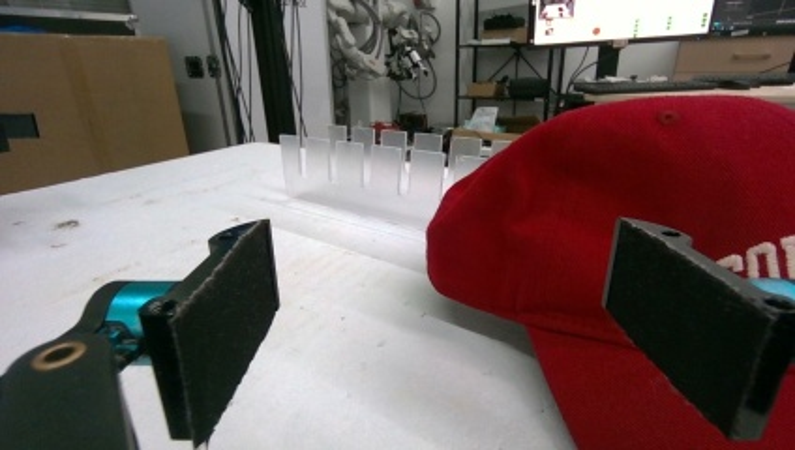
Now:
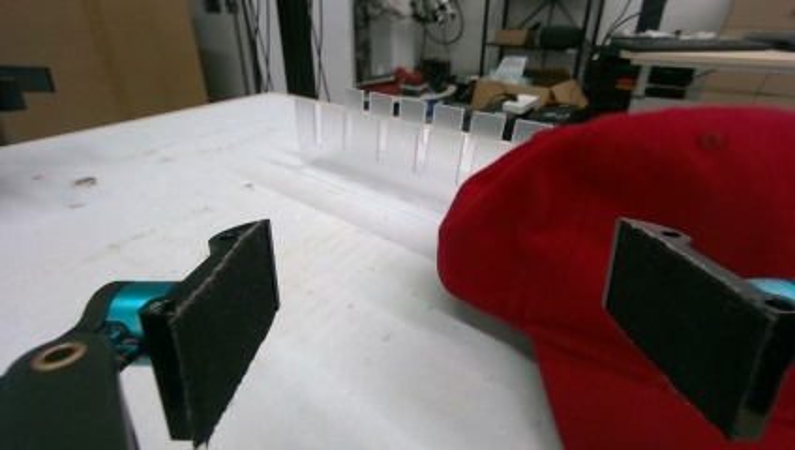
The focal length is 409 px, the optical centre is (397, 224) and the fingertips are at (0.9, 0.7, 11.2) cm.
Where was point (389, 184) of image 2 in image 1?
[374, 211]
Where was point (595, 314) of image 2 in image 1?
[585, 294]
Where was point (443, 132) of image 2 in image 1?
[424, 152]
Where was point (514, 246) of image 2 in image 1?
[500, 237]
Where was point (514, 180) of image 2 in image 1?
[495, 173]
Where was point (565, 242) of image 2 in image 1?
[548, 228]
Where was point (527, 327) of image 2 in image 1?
[520, 315]
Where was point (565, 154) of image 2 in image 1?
[541, 145]
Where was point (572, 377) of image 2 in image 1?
[570, 358]
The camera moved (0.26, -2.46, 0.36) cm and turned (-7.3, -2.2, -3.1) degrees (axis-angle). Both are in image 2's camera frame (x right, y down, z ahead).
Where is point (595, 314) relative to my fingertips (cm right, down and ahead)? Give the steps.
In image 1: (585, 294)
Lens distortion: small
With the camera's turn undone = (585, 294) rotated by (7.3, 2.2, 3.1) degrees = (599, 253)
Disparity in y = 253 - 314 = -61 px
Pixels from centre = 253 - 224 = 29 px
Depth = (focal length * move down - pixels from centre * move ahead) / disparity = (409 * (-2.46) - 29 * 0.36) / (-61) = (-1006.14 - 10.44) / (-61) = -1016.58 / (-61) = 16.7 cm
Right of the camera = (x - centre x) * depth / focal length = (595 - 397) * 16.7 / 409 = 8.1 cm
Down from the camera = (y - centre y) * depth / focal length = (314 - 224) * 16.7 / 409 = 3.7 cm
From the fingertips = (right, down, depth) - fingertips = (8.1, 3.7, 16.7) - (0.9, 0.7, 11.2) = (7.2, 3.0, 5.5) cm
Between the fingers? no
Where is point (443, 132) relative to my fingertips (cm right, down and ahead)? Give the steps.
In image 1: (424, 152)
Lens distortion: small
With the camera's turn undone = (424, 152) rotated by (7.3, 2.2, 3.1) degrees = (446, 98)
Disparity in y = 98 - 132 = -34 px
Pixels from centre = 98 - 224 = -126 px
Depth = (focal length * move down - pixels from centre * move ahead) / disparity = (409 * (-2.46) - (-126) * 0.36) / (-34) = (-1006.14 - (-45.36)) / (-34) = -960.78 / (-34) = 28.3 cm
Right of the camera = (x - centre x) * depth / focal length = (443 - 397) * 28.3 / 409 = 3.2 cm
Down from the camera = (y - centre y) * depth / focal length = (132 - 224) * 28.3 / 409 = -6.4 cm
From the fingertips = (right, down, depth) - fingertips = (3.2, -6.4, 28.3) - (0.9, 0.7, 11.2) = (2.3, -7.1, 17.1) cm
Between the fingers? no
